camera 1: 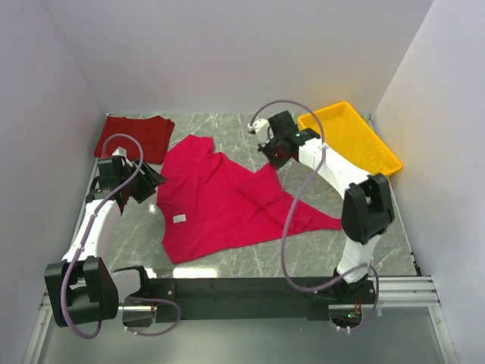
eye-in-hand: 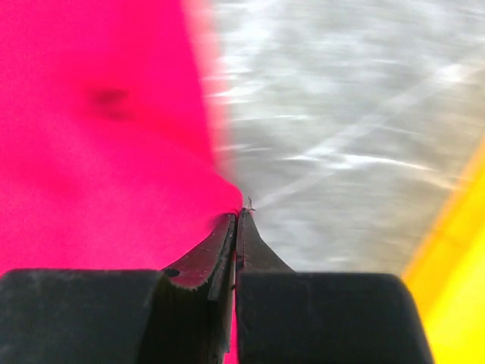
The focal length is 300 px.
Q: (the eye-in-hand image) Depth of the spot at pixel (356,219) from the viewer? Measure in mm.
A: 297
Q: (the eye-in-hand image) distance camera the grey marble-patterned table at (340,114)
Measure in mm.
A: 261
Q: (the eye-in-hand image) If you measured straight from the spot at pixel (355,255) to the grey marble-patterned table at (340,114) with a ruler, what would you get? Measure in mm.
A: 149
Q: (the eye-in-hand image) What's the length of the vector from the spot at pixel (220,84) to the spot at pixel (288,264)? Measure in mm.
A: 184
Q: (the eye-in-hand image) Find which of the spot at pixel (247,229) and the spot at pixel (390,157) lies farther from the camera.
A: spot at pixel (390,157)
